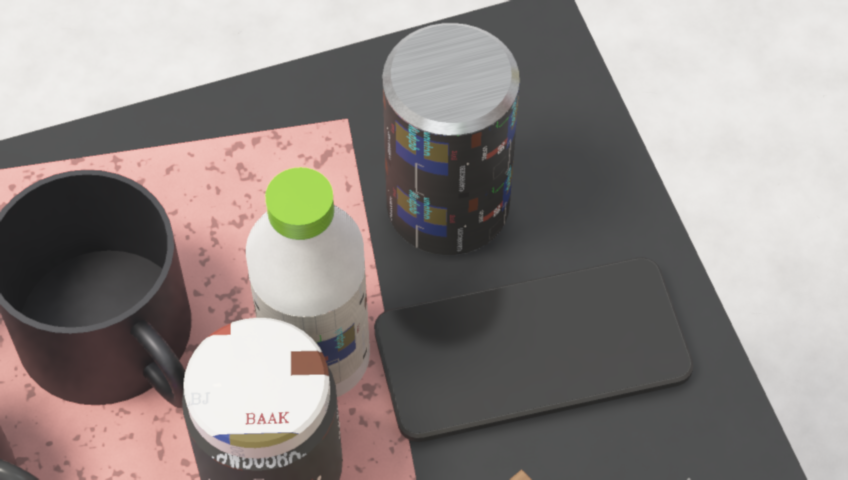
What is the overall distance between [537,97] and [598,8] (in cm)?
82.7

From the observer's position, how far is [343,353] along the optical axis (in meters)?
0.884

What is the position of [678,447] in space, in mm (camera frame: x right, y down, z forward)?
(127, 103, 907)

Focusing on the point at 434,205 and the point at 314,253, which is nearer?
the point at 314,253

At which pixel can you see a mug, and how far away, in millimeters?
(91,277), 951 millimeters

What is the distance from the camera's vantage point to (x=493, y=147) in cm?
88.3

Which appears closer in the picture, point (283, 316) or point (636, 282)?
point (283, 316)

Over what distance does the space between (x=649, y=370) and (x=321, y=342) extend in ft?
0.565

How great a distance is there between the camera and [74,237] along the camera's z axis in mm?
942

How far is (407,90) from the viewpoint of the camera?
0.868 meters

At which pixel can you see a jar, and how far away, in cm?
[262,405], 81.0 cm

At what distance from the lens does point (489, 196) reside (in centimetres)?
92.0

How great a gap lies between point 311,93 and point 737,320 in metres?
0.730

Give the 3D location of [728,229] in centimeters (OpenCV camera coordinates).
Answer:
(28.3, -1.0, 169.0)

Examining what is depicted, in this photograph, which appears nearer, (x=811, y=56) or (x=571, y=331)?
(x=571, y=331)

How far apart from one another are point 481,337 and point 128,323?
183 mm

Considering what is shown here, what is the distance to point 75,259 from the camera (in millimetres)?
957

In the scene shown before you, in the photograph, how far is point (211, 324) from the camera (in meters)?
0.942

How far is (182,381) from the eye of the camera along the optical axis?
2.827ft
